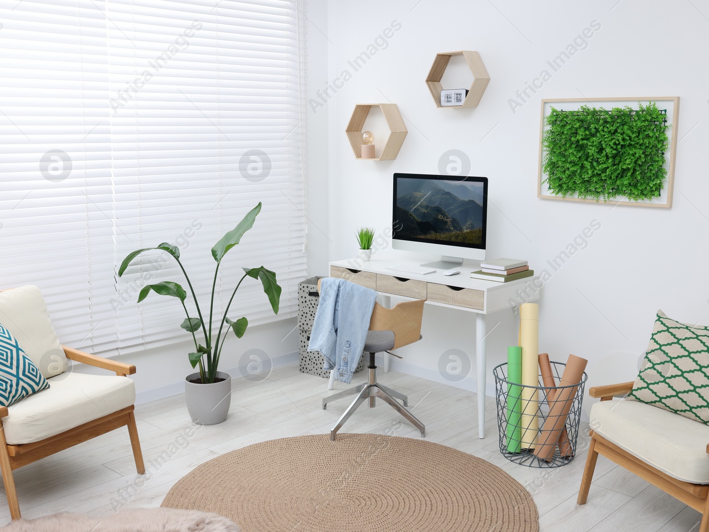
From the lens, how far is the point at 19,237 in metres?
3.45

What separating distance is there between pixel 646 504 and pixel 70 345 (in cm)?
300

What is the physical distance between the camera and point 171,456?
10.9ft

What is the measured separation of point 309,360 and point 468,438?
1.42 meters

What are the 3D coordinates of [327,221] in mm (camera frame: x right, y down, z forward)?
(-202, -337, 5031)

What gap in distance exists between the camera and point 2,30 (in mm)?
3305

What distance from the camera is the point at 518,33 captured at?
3.78 metres

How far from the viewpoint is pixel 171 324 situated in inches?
162

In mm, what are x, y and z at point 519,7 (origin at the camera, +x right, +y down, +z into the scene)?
(928, -1449, 3759)

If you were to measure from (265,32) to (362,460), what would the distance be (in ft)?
9.35

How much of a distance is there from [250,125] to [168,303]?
50.6 inches

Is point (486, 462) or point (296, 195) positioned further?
point (296, 195)

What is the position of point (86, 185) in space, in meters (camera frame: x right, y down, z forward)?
(-1.47, -0.44, 3.67)

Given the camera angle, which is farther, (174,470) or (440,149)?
(440,149)

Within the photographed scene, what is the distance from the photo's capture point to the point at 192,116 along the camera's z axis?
4.12 metres

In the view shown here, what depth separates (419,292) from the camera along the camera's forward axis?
377cm

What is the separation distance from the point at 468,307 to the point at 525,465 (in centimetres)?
84

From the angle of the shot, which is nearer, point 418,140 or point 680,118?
point 680,118

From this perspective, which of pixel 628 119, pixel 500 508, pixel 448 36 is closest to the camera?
pixel 500 508

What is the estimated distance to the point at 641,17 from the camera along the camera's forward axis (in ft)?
10.8

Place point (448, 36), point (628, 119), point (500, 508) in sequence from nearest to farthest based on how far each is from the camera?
point (500, 508), point (628, 119), point (448, 36)

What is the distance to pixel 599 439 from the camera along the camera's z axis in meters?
2.81

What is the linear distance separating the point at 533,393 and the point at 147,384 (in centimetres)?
228
